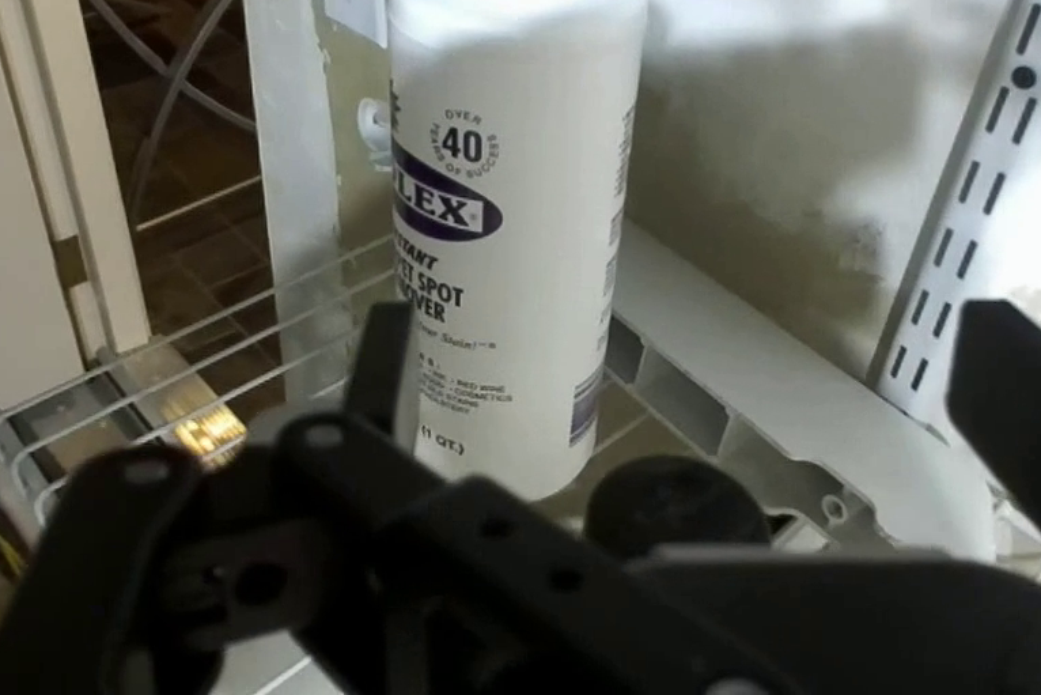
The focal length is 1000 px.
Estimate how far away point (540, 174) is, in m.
0.299
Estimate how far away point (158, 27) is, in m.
2.538
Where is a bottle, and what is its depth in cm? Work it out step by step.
Pixel: (517, 6)
Edges: (390, 115), (632, 115)
Size in the image = 632 - 390 = 242 px
Actual size ≈ 7.4 cm
Depth = focal length * actual size / size in the image = 1000 * 7.4 / 242 = 30.6 cm
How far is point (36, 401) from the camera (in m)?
1.708
